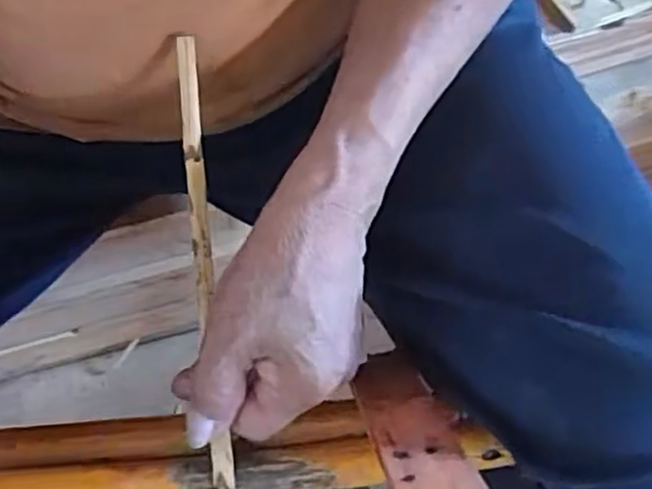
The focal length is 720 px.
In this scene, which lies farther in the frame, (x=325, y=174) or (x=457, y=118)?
(x=457, y=118)

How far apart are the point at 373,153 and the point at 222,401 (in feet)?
0.411

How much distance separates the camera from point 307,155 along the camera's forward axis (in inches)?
12.71

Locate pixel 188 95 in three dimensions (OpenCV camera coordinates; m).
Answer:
(-0.062, -0.067, 0.327)

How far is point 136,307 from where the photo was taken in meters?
0.677

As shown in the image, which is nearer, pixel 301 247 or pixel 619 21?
pixel 301 247

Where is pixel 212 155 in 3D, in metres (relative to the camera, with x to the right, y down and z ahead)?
(-0.077, -0.060, 0.486)

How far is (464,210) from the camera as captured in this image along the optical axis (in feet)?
1.164

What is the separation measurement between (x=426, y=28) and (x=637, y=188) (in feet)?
0.384

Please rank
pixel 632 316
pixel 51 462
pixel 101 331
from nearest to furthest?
pixel 632 316 → pixel 51 462 → pixel 101 331

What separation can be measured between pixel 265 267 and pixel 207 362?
0.048m

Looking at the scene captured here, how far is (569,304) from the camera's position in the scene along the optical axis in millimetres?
316

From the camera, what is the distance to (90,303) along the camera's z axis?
64.3cm

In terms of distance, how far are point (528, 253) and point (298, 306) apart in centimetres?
11.0

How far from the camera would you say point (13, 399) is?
28.77 inches

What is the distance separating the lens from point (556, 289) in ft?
1.055

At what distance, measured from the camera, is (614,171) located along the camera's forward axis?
1.097 ft

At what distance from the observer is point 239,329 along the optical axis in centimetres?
30.1

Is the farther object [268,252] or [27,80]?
[27,80]

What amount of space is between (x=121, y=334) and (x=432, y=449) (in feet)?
1.585

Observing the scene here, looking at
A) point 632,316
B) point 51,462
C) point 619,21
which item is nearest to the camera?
point 632,316

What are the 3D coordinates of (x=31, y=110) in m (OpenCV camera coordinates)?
(-0.159, -0.072, 0.384)

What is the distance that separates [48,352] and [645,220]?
0.585m
